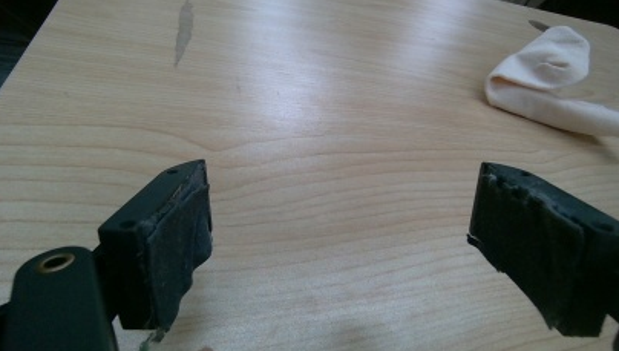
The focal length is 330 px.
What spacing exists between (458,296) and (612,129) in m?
0.21

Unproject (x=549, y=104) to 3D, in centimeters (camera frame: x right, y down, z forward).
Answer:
(17.7, -5.2, 24.5)

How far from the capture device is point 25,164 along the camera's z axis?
124mm

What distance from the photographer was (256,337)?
0.11 metres

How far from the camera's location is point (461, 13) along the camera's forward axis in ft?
1.35

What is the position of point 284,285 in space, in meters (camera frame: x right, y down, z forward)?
(-0.009, 0.040, 0.119)

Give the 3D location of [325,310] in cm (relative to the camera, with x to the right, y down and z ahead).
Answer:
(0.6, 4.8, 11.7)

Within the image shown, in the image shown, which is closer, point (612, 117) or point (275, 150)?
point (275, 150)

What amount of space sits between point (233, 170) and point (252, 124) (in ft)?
0.11

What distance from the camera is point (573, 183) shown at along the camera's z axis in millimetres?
215

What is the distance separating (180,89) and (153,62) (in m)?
0.03

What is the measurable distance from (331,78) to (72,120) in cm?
14.8

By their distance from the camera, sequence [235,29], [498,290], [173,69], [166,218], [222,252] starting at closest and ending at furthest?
[166,218]
[222,252]
[498,290]
[173,69]
[235,29]

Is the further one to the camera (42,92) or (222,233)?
(42,92)

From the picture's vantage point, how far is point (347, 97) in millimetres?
212

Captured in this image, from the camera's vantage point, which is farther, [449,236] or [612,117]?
[612,117]

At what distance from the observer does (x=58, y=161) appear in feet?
0.42

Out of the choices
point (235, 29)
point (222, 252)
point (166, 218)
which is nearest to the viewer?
point (166, 218)

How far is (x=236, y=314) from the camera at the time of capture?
0.357 ft

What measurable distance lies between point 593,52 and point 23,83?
608 millimetres

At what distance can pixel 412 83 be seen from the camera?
0.815 feet

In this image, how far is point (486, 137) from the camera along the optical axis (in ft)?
0.74
